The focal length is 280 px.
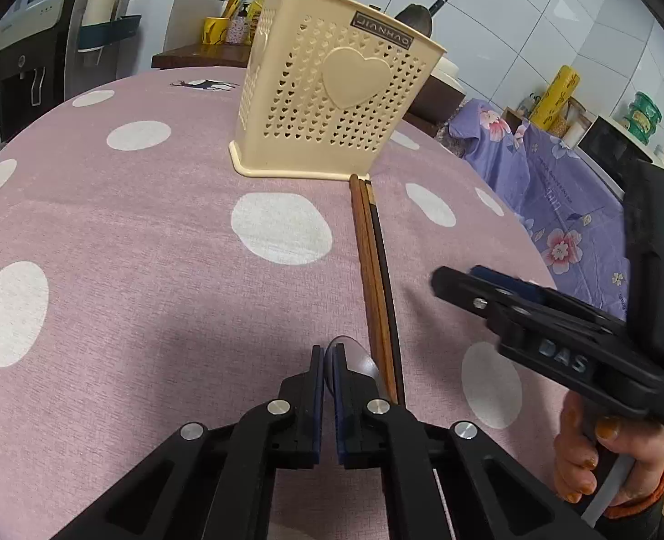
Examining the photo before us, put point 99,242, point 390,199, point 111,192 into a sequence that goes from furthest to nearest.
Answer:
point 390,199
point 111,192
point 99,242

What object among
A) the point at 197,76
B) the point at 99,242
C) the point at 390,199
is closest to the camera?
the point at 99,242

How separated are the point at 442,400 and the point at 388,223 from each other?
0.487ft

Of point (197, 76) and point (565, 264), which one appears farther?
point (565, 264)

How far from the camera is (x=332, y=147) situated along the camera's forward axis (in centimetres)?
21.9

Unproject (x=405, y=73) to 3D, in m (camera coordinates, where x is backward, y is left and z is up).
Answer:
(-0.174, -0.058, 0.154)

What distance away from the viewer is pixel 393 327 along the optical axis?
6.25 inches

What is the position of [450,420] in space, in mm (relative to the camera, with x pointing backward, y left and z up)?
(-135, -69, -86)

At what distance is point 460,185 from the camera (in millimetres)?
383

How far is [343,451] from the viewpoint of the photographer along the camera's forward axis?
0.208 ft

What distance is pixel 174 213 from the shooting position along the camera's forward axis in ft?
0.517

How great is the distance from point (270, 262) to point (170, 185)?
0.100 m

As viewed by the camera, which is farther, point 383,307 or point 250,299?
point 383,307

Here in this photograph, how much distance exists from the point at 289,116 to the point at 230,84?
0.289 metres

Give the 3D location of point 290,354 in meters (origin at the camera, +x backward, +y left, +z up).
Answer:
(-0.130, 0.020, -0.041)

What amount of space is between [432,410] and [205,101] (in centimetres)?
40.0

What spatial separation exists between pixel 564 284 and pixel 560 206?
10.77 inches

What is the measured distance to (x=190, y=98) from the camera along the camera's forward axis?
282 mm

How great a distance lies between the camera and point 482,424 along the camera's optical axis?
0.454ft

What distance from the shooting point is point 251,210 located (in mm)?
184

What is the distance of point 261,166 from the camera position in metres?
0.209

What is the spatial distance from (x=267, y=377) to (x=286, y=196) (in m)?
0.136

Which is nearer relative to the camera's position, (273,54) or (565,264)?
(273,54)
